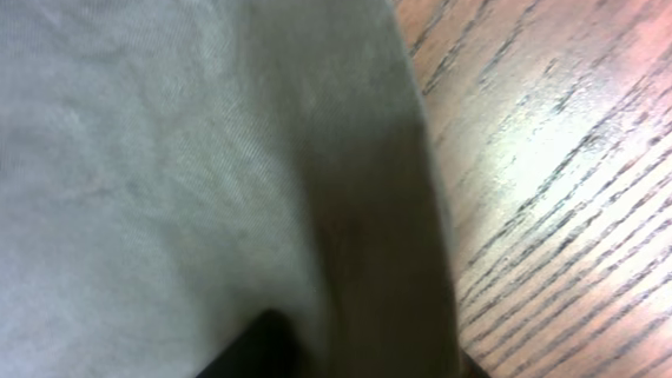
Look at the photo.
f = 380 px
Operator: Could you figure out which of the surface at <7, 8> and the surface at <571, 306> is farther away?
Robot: the surface at <571, 306>
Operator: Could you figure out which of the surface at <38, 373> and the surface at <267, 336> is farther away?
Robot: the surface at <38, 373>
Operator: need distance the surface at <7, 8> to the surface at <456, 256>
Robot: 0.102 meters
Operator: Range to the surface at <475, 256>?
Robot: 0.089 meters
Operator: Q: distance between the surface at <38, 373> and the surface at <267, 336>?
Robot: 0.070 meters
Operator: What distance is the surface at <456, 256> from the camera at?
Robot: 0.088 meters
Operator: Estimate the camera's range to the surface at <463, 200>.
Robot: 0.084 meters
